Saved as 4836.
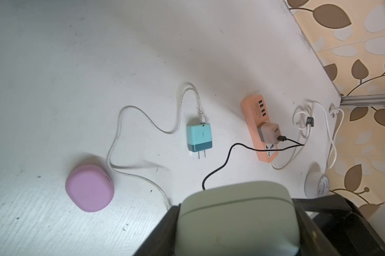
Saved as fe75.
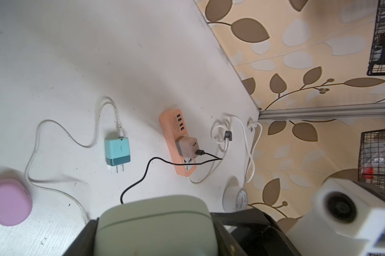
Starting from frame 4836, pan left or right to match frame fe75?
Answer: right
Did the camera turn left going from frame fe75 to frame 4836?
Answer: yes
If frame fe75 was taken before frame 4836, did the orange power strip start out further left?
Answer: yes
